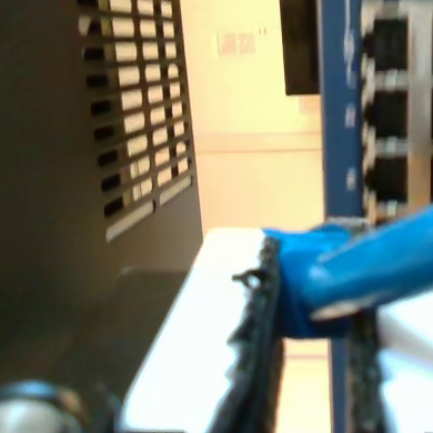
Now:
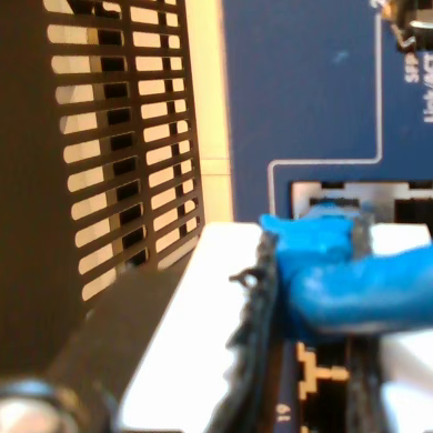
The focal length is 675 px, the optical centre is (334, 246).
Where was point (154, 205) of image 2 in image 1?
[156, 141]
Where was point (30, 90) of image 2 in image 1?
[58, 19]
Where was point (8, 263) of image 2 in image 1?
[46, 173]
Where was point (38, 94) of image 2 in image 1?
[64, 24]
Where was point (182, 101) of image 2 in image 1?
[174, 47]
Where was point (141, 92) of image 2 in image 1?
[142, 34]
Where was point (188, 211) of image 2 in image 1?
[182, 152]
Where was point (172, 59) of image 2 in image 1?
[165, 6]
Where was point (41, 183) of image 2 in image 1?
[69, 105]
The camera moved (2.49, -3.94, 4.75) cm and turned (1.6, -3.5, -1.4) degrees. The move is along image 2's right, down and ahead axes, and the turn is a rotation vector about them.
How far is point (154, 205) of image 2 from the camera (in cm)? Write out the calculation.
In image 1: (156, 141)
Lens distortion: small
Corrected for the turn = (156, 141) rotated by (-1.6, 3.5, 1.4) degrees = (202, 158)
Parallax in x = 202 - 154 = 48 px
Pixels from centre = 202 - 334 = -132 px
Depth = (focal length × move right - pixels from centre × move ahead) / parallax = (675 × 2.49 - (-132) × 4.75) / 48 = (1680.75 - (-627)) / 48 = 2307.75 / 48 = 48.1 cm
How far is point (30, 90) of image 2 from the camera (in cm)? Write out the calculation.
In image 1: (58, 19)
Lens distortion: small
Corrected for the turn = (58, 19) rotated by (-1.6, 3.5, 1.4) degrees = (112, 39)
Parallax in x = 112 - 30 = 82 px
Pixels from centre = 112 - 334 = -222 px
Depth = (focal length × move right - pixels from centre × move ahead) / parallax = (675 × 2.49 - (-222) × 4.75) / 82 = (1680.75 - (-1054.5)) / 82 = 2735.25 / 82 = 33.4 cm
